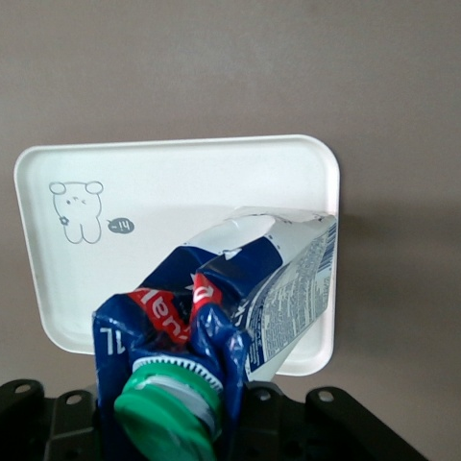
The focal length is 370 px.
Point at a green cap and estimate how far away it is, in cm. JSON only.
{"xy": [159, 424], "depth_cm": 9.6}
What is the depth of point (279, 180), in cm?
31.7
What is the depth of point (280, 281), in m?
0.169
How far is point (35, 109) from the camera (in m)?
0.356
